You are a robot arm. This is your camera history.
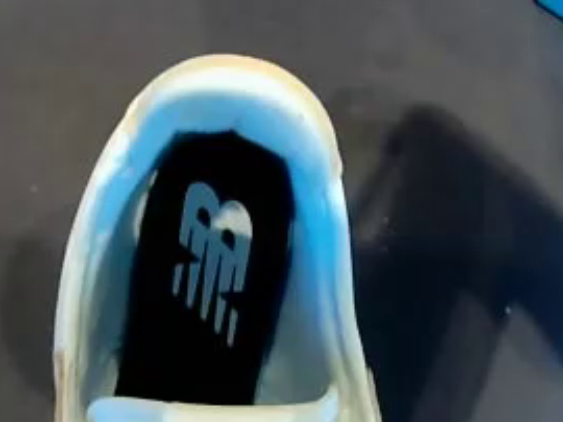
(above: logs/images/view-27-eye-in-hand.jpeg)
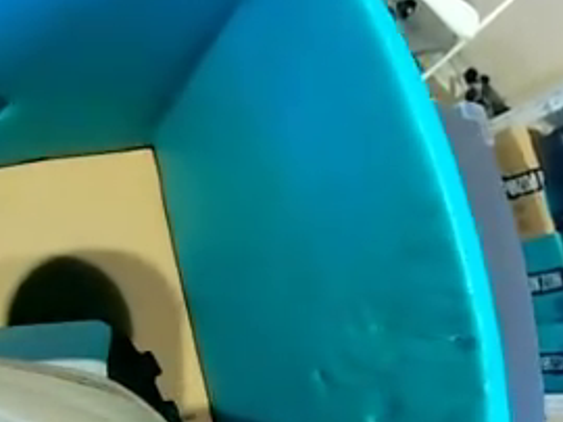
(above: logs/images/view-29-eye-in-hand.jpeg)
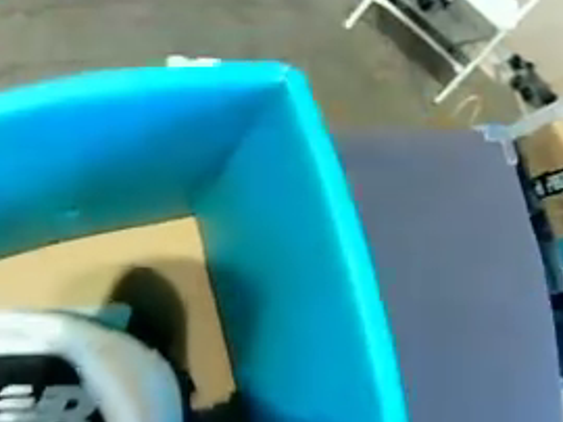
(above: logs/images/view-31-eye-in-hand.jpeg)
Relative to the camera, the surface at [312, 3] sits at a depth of 1500 millimeters.
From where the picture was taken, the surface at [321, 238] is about 128 millimeters away.
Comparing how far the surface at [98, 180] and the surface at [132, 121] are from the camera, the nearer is the surface at [132, 121].
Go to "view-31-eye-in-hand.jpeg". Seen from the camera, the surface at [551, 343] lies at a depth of 360 millimeters.
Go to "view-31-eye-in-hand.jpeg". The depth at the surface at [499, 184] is 381 millimeters.
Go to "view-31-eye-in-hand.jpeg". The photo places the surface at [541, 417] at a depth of 330 millimeters.
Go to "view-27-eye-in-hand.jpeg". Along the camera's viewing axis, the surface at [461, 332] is 236 millimeters out.
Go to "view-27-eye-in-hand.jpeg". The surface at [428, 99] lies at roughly 245 millimeters from the camera.
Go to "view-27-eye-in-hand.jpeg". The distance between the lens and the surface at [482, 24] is 268 millimeters.
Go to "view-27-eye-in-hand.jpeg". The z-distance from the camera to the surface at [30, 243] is 182 millimeters.
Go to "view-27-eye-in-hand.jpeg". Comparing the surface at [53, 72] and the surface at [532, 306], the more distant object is the surface at [532, 306].
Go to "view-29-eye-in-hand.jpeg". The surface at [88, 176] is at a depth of 178 millimeters.
